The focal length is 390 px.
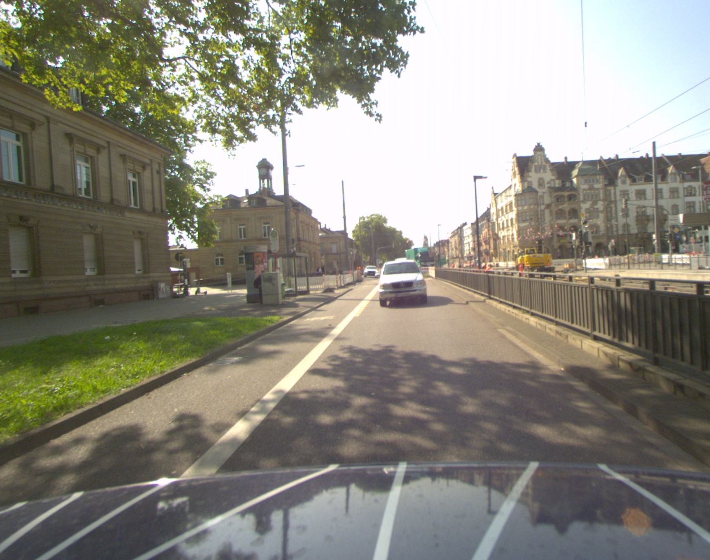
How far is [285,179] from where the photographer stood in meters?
26.4

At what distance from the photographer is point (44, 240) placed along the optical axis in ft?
60.7

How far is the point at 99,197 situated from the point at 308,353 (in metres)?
19.1

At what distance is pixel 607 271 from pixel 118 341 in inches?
1246

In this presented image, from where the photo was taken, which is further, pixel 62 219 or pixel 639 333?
pixel 62 219

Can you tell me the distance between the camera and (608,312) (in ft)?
15.4

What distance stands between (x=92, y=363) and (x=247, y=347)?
2706 mm

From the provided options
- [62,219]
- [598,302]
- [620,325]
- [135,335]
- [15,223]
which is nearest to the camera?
[620,325]

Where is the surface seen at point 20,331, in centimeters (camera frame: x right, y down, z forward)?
(-1025, 158, 1367)

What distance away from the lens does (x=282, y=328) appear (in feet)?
38.7

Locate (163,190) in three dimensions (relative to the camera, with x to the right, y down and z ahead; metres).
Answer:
(-12.08, -5.84, 26.91)

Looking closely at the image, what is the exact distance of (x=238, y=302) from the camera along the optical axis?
21331mm

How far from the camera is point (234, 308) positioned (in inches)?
725

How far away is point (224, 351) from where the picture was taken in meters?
8.38

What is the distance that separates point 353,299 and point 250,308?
18.9 feet

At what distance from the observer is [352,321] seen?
12223 mm

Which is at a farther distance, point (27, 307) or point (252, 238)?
point (252, 238)

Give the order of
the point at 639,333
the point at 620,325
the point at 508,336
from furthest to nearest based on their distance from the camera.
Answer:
the point at 508,336, the point at 620,325, the point at 639,333

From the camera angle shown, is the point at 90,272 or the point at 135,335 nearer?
the point at 135,335

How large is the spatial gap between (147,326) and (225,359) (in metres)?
5.62

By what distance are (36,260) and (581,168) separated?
276 ft

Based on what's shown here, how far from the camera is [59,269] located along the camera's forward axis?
19147 millimetres

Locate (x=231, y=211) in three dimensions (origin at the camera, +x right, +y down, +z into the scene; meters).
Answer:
(-16.00, -9.38, 54.79)
